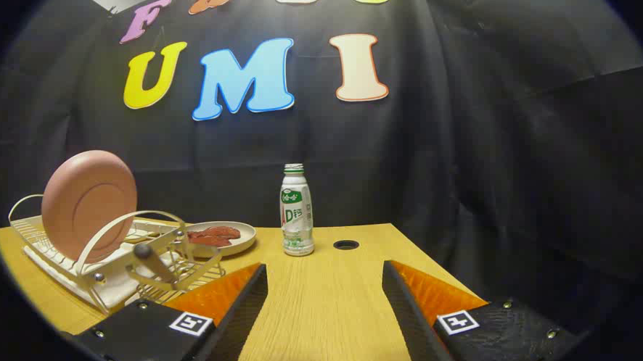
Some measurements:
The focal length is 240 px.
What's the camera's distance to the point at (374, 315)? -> about 21.7 cm
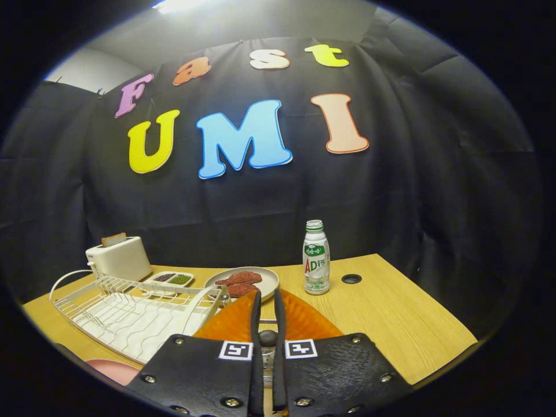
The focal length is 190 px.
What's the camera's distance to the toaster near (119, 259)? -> about 41.1 cm
